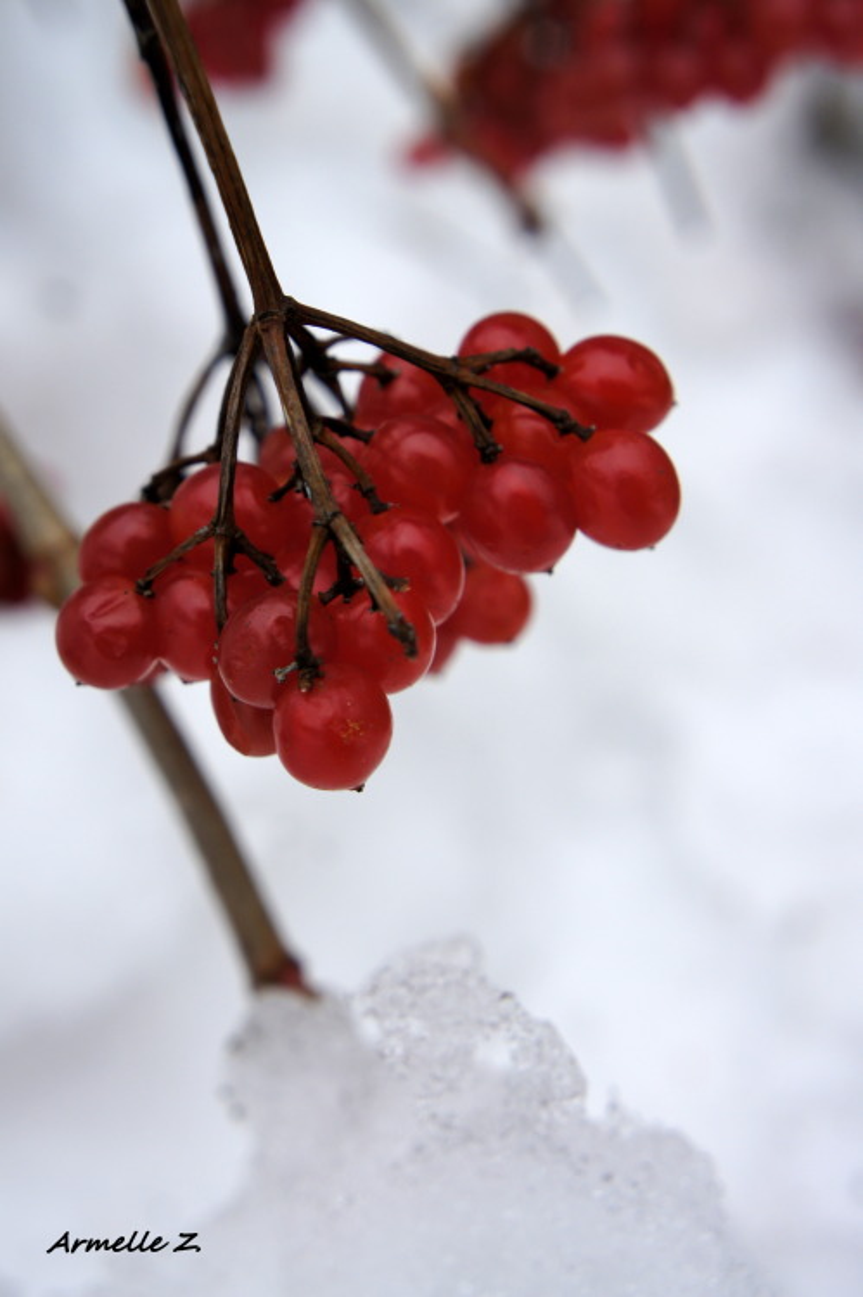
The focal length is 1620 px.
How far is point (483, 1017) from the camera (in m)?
0.157
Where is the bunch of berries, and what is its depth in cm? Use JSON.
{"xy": [405, 521], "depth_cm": 12.4}
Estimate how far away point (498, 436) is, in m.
0.133
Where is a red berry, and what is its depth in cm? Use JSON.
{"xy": [267, 644], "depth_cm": 12.0}
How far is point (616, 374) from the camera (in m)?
0.134
